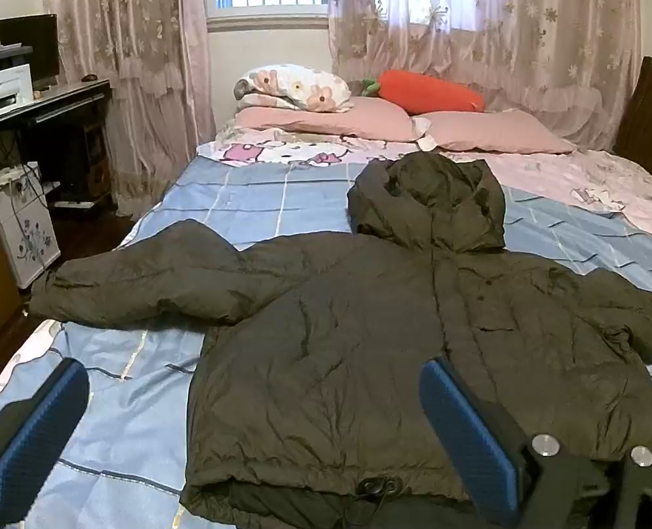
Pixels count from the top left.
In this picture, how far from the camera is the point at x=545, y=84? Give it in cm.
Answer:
156.5
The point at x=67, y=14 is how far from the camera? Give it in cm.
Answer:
140.1
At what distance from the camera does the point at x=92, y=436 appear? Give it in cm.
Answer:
34.8
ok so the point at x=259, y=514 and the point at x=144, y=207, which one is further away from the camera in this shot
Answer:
point at x=144, y=207
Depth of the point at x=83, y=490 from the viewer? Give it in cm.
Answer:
29.1
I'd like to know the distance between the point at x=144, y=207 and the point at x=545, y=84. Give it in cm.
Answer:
206.4
